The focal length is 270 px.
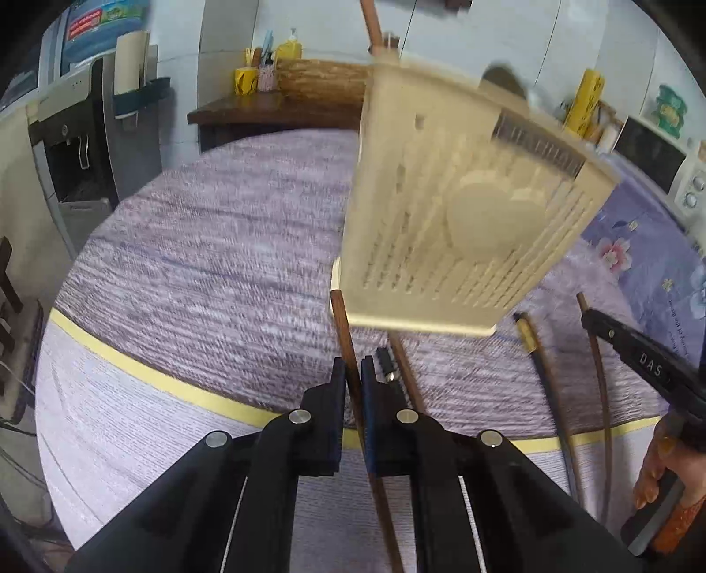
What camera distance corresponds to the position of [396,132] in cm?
8.5

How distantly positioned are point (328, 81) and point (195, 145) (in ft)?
1.517

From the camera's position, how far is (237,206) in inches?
9.62

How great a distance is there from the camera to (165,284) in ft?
0.559

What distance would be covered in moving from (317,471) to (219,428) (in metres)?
0.089

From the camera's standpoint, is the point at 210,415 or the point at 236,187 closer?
the point at 210,415

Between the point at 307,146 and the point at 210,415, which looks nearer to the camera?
the point at 210,415

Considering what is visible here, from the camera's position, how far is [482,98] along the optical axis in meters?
0.069

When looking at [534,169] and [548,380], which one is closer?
[534,169]

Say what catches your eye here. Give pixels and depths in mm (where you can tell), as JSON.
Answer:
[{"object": "purple-grey woven cloth", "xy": [212, 265], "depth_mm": 191}, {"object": "yellow band", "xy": [131, 363]}, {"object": "cream plastic utensil holder", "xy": [450, 229], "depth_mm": 119}]

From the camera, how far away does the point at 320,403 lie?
0.085 meters

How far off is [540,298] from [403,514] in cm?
24.8

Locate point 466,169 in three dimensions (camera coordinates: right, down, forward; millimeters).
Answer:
(45, -51, 94)

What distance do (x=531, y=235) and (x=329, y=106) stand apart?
2.257 ft

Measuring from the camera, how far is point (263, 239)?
0.219m

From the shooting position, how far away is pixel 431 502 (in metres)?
0.045

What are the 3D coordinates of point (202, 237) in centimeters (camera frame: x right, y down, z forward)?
(-13.2, -5.1, 20.8)

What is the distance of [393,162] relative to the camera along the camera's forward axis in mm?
95
